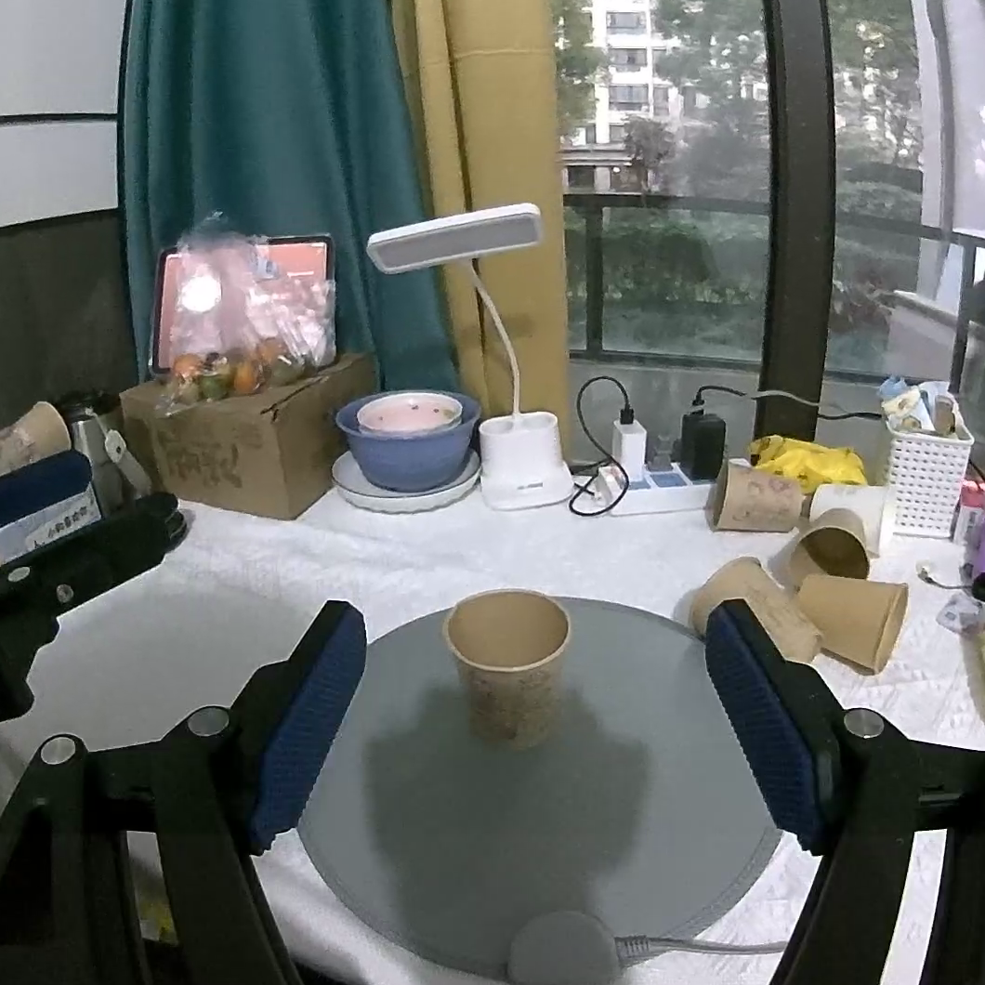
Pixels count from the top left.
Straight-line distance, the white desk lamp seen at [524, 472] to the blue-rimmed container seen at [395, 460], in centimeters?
It comes to 16 centimeters.
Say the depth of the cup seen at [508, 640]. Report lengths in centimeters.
The camera is 35 centimeters from the cup seen at [508, 640].
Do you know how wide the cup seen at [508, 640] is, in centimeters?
Maybe 6 centimeters.
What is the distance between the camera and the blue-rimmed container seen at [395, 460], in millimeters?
The depth is 604 millimeters.
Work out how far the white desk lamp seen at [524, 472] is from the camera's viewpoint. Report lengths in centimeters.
It's roughly 68 centimeters from the lens.
